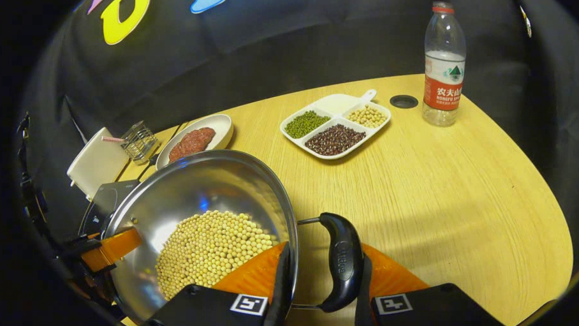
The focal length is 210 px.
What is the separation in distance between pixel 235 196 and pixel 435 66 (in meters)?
0.343

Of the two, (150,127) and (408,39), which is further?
(150,127)

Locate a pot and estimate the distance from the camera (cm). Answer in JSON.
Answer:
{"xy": [210, 185], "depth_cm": 26.0}

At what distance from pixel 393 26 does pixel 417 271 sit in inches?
22.21

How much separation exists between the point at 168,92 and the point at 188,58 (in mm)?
164

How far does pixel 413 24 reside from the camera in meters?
0.329

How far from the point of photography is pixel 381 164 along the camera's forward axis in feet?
0.840

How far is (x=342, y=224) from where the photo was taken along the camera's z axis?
128 mm

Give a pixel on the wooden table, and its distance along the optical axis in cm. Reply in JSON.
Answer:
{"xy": [452, 190], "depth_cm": 18.6}

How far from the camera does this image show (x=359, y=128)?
0.987 feet

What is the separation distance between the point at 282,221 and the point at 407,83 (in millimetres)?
464

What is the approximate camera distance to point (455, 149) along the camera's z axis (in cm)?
22.4

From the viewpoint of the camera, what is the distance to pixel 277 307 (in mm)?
70

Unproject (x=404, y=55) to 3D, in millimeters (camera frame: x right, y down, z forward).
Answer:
(291, -324, 403)

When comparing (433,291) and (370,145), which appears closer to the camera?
(433,291)

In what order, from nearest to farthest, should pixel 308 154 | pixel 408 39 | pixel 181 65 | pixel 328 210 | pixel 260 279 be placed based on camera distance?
pixel 260 279
pixel 328 210
pixel 308 154
pixel 408 39
pixel 181 65

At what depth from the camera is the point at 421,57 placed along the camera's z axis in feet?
1.298

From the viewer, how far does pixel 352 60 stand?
44.4 cm

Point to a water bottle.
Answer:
(443, 66)

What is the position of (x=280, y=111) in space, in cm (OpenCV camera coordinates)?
(-2.3, -13.5, 45.9)
